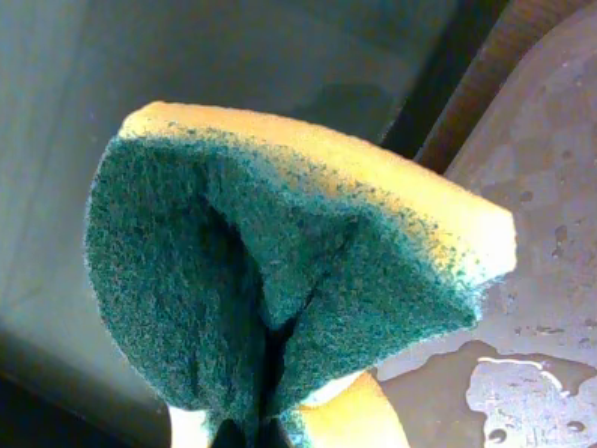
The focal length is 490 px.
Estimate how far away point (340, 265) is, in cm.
8.0
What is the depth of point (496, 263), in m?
0.072
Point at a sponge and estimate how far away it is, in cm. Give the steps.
Location: (292, 254)
Edges: (91, 197), (391, 353)
Size in pixels = √((391 - 91)² + (353 - 197)²) = 338 px
True size ≈ 6.0 cm
Depth = focal length · true size / size in pixels = 490 · 6.0 / 338 = 8.7 cm
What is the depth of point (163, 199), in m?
0.086
